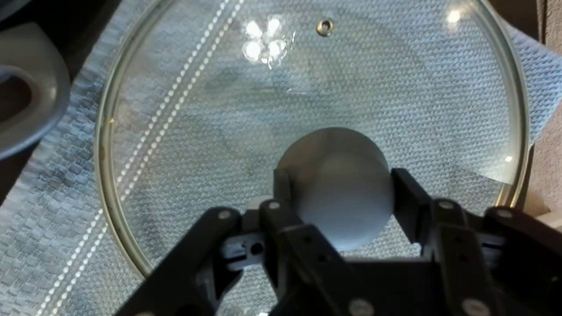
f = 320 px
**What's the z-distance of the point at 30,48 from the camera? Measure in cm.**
approximately 19.9 centimetres

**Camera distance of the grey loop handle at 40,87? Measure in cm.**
approximately 20.3 centimetres

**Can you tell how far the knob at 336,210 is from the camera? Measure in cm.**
approximately 14.9 centimetres

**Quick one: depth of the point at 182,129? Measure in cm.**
approximately 23.8 centimetres

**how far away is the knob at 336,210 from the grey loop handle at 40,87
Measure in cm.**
approximately 19.7 centimetres

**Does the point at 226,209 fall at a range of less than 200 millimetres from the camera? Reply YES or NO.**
YES

